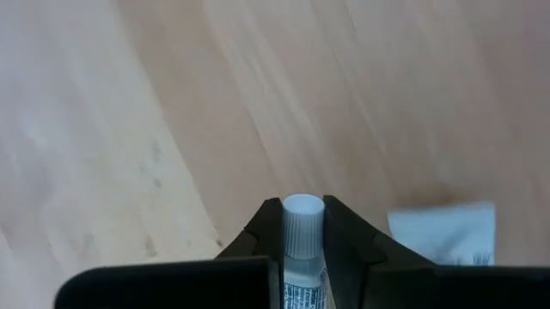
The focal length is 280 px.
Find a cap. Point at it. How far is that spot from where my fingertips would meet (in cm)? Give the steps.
Where the fingertips would meet: pixel (303, 206), depth ≈ 11.0 cm
Cap: pixel (302, 205), depth ≈ 9.8 cm
Ahead = object depth - fingertip depth = 9.8 - 11.0 = -1.2 cm
Right of the fingertips ≈ -0.1 cm
Down from the fingertips ≈ -0.2 cm
Distance = sqrt(ahead^2 + right^2 + down^2) = sqrt((-1.2)^2 + (-0.1)^2 + (-0.2)^2) = 1.2 cm
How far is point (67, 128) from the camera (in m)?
0.17
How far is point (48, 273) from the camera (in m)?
0.21
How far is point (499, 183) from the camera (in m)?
0.10
